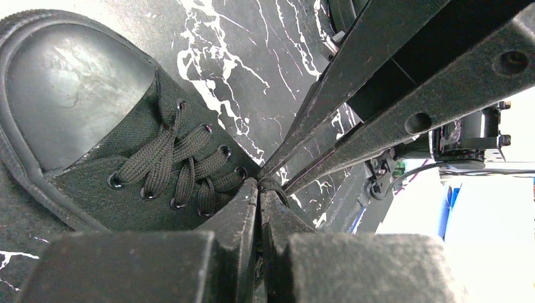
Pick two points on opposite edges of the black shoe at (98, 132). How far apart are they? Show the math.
True span ≈ 8.2 cm
Opposite edges: (39, 202), (157, 63)
Apparent span = sqrt((157 - 39)^2 + (202 - 63)^2) = 182 px
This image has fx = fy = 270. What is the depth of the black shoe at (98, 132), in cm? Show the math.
Depth = focal length * true span / apparent span = 270 * 8.2 / 182 = 12.2 cm
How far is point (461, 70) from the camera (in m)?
0.093
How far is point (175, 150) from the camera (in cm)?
13.7
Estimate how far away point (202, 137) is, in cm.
14.3
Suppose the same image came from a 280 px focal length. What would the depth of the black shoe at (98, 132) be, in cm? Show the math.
Depth = focal length * true span / apparent span = 280 * 8.2 / 182 = 12.6 cm
